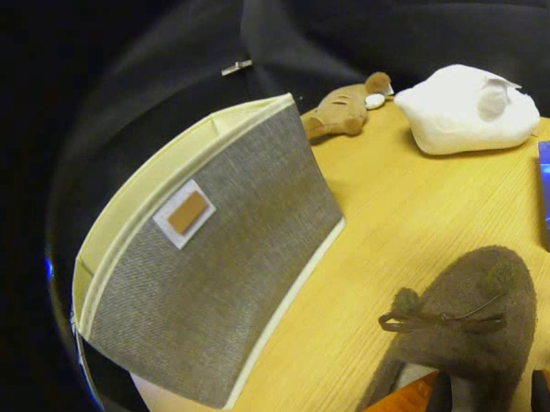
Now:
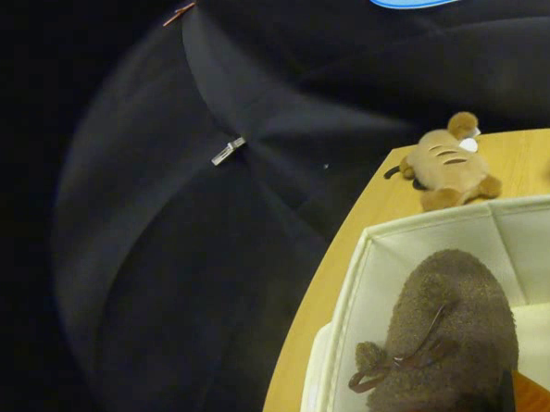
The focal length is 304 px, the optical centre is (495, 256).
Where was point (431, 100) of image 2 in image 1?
[376, 60]
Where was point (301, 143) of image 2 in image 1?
[288, 75]
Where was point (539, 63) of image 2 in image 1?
[467, 42]
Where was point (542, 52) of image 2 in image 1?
[471, 32]
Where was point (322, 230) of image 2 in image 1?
hidden
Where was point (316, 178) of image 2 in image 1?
hidden
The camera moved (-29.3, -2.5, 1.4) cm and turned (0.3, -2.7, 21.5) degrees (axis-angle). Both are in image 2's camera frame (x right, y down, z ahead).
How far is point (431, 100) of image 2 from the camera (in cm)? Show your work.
Match in image 1: (376, 60)
Lens distortion: too large to triangulate
Depth by eye ≈ 56.1 cm
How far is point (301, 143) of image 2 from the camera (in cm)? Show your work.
Match in image 1: (288, 75)
Lens distortion: too large to triangulate
Depth by eye ≈ 62.2 cm
